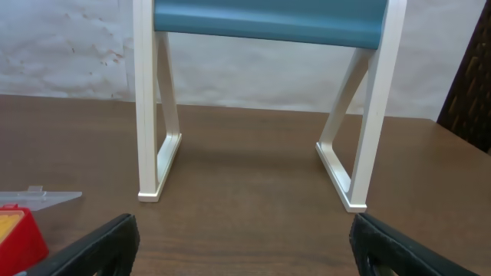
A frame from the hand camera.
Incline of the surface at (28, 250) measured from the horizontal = 87 deg
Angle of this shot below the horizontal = 30 deg
